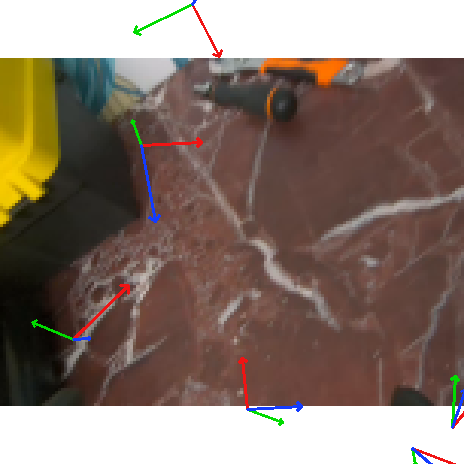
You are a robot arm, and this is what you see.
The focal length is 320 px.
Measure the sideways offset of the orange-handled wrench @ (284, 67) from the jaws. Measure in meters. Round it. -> right: 0.05
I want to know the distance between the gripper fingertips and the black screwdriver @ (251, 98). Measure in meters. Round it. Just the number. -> 0.32
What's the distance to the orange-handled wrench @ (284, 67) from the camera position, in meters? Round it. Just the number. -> 0.37
